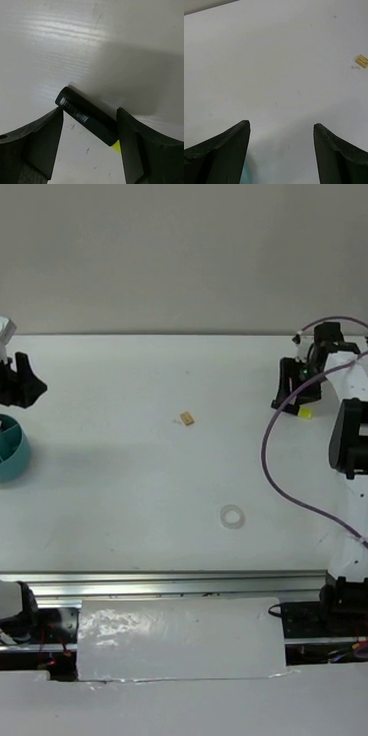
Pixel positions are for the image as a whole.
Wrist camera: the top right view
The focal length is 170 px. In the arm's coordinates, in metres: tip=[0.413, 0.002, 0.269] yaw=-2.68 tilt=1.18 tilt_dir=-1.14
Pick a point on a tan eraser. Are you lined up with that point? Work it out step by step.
Tan eraser: pixel (362, 60)
Going straight down, the gripper lands at: (274, 146)
Gap right in the picture: about 0.227 m
Gap up in the picture: about 0.227 m
Picture right, in the arm's axes = (cos(yaw), sin(yaw)) = (cos(-2.68), sin(-2.68)) = (-0.895, -0.445)
Picture up, in the arm's axes = (-sin(yaw), cos(yaw)) = (0.445, -0.895)
Move = gap right * picture right + gap up * picture up = 0.227 * (-0.895, -0.445) + 0.227 * (0.445, -0.895) = (-0.102, -0.304) m
New position = tip + move = (0.413, 0.002) + (-0.102, -0.304) = (0.311, -0.302) m
Distance to move = sqrt((-0.102)^2 + (-0.304)^2) = 0.321 m
Lined up (within 0.02 m)? 0.321 >= 0.02, so no
